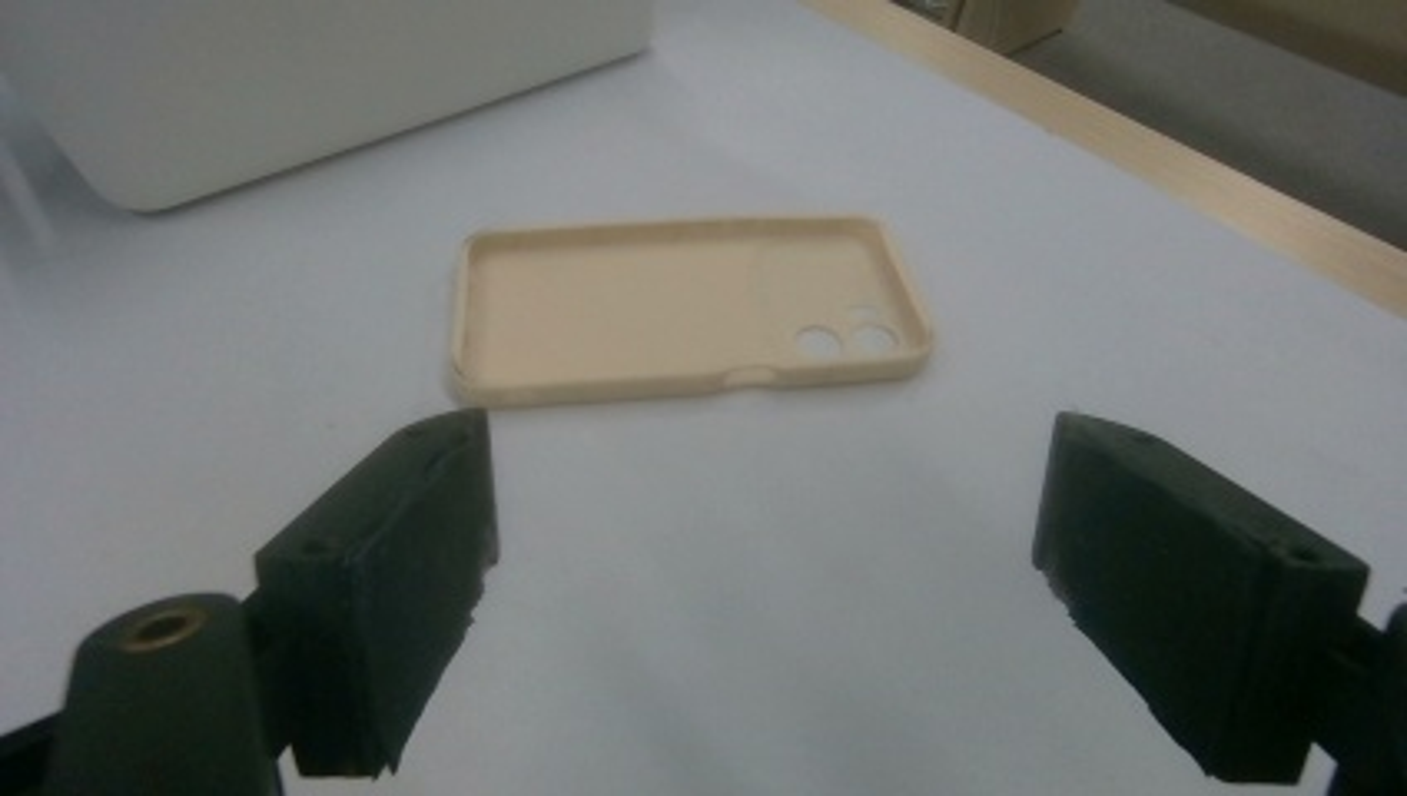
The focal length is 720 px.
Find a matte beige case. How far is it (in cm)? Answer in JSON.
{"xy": [675, 306], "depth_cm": 26.9}
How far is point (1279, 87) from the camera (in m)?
1.864
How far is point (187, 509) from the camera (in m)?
0.207
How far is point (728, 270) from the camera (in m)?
0.284
